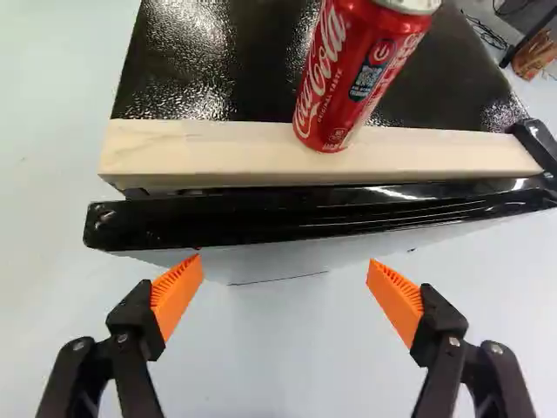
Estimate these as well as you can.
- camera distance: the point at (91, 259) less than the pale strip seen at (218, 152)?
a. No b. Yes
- a. No
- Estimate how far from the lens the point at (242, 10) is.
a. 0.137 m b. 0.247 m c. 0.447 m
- b. 0.247 m
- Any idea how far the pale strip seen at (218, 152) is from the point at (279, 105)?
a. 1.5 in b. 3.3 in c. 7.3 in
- b. 3.3 in
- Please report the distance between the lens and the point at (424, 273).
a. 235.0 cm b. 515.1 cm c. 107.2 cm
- c. 107.2 cm
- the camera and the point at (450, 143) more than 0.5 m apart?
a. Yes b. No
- b. No
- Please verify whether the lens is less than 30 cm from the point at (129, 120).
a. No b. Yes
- b. Yes
